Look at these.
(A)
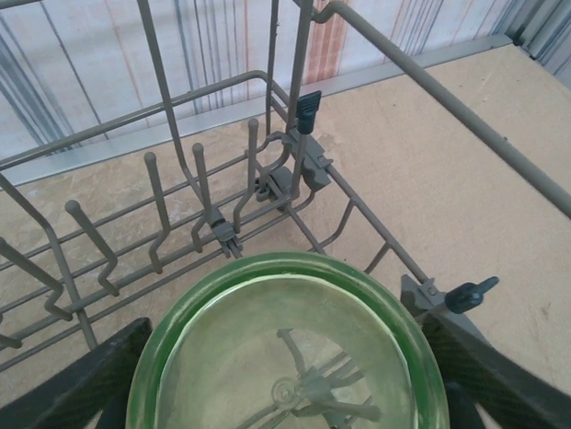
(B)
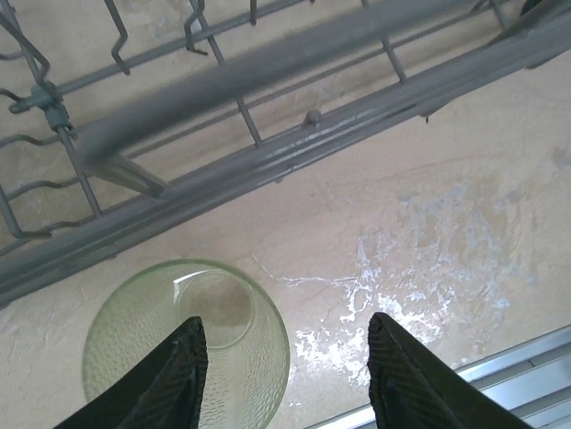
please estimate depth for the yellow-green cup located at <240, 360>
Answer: 22.5 centimetres
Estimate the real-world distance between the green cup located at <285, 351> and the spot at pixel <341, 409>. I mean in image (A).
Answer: 1.9 centimetres
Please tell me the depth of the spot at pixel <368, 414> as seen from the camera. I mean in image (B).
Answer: 25.3 centimetres
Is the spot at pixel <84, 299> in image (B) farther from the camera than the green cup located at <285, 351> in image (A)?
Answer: yep
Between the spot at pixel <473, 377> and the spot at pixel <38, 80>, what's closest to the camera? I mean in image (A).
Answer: the spot at pixel <473, 377>
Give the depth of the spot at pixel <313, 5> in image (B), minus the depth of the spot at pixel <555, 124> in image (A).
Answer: -7.9 centimetres
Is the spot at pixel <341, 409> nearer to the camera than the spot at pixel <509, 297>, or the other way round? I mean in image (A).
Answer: the spot at pixel <341, 409>
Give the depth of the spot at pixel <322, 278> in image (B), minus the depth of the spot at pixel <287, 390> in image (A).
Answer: 16.9 centimetres
